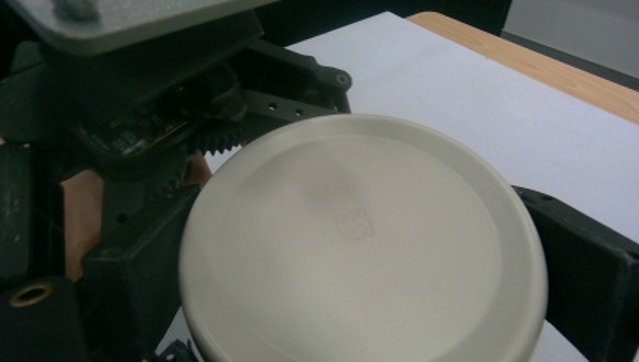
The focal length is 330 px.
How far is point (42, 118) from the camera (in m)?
0.08
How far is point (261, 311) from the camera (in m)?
0.06
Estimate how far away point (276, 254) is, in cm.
6.7
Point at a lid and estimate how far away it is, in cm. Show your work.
Pixel: (362, 255)
Opposite edges: (184, 238), (537, 238)
Size in pixels = 537 - 184 = 353 px
Actual size: about 7.4 cm
Depth = focal length * actual size / size in pixels = 330 * 7.4 / 353 = 6.9 cm
